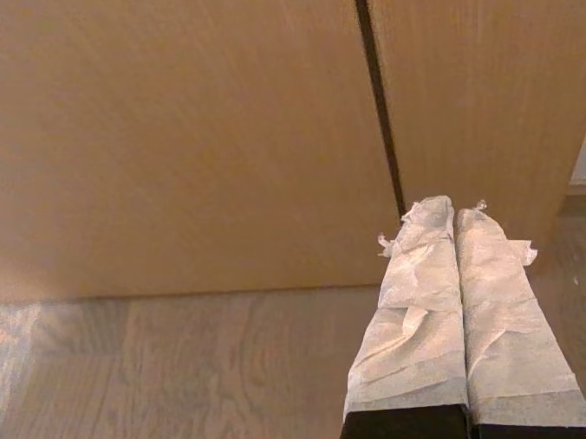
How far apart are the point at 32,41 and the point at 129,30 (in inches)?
2.49

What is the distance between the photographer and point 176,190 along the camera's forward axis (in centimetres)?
53.3

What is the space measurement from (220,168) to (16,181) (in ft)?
0.597

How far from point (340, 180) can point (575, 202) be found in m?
0.379

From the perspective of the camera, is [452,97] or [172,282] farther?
[172,282]

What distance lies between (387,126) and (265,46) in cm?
11.7

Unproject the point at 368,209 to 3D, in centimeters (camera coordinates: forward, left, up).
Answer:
(54.1, -7.4, 0.9)

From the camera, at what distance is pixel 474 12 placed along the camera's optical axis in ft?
1.057

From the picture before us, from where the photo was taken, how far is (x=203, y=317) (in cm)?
77.7

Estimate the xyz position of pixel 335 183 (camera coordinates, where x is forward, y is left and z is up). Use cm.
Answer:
(50.3, -3.9, 3.2)

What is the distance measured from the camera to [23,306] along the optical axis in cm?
85.1

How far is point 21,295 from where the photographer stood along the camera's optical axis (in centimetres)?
81.4

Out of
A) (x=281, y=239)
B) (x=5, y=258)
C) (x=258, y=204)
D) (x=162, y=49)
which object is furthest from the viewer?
(x=5, y=258)

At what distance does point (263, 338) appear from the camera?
742 millimetres

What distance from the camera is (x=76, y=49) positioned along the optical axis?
0.385m

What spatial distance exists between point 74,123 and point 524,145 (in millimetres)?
343

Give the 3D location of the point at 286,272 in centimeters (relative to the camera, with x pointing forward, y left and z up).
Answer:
(69.3, 0.6, -6.4)

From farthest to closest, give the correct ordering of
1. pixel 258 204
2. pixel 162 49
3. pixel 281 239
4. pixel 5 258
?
pixel 5 258
pixel 281 239
pixel 258 204
pixel 162 49

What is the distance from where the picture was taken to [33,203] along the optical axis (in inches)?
22.69

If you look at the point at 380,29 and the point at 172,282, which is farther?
the point at 172,282

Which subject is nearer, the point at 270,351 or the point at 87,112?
the point at 87,112

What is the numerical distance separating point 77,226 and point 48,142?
0.150m

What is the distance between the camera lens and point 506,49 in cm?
34.4
